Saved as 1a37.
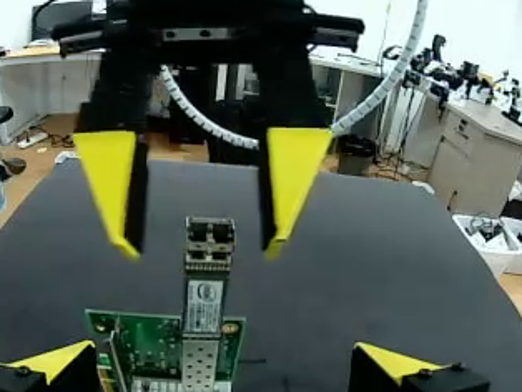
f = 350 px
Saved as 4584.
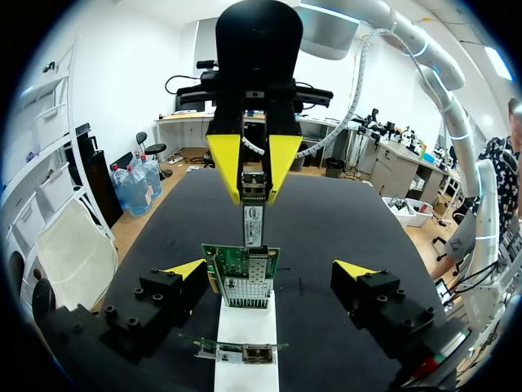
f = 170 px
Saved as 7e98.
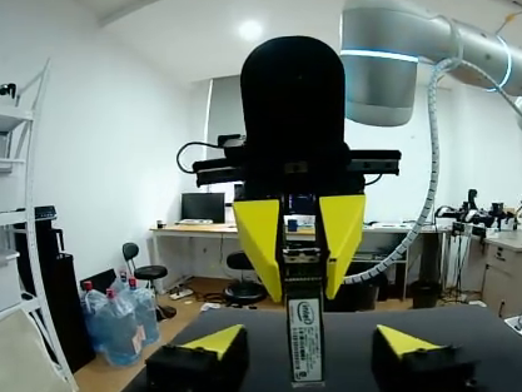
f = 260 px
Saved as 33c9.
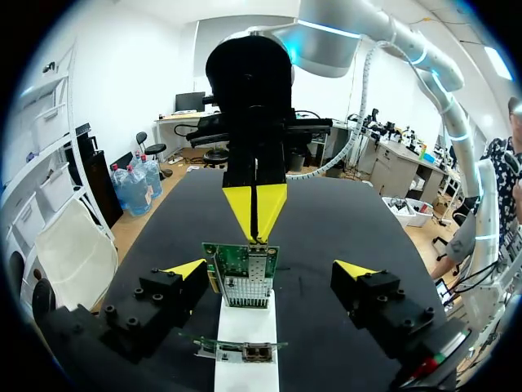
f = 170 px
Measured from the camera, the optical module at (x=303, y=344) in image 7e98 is 3 in away.
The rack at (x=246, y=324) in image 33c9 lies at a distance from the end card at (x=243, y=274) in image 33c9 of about 4 in.
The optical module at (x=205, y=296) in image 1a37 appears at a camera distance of 5 in.
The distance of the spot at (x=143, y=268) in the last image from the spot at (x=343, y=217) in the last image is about 18 in.
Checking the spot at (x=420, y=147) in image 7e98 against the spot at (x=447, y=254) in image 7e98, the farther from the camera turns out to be the spot at (x=420, y=147) in image 7e98.
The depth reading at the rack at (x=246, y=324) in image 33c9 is 7 in.
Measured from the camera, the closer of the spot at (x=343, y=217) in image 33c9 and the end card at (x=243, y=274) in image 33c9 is the end card at (x=243, y=274) in image 33c9.
